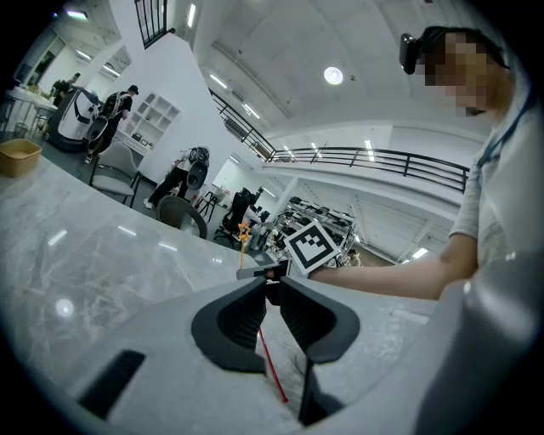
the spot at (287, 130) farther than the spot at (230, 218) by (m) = 3.72
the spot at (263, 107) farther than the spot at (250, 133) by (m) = 0.82
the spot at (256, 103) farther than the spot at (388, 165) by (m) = 3.57
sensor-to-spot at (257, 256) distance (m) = 2.92
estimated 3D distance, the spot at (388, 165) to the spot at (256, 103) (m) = 7.16
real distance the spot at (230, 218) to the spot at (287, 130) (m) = 6.09
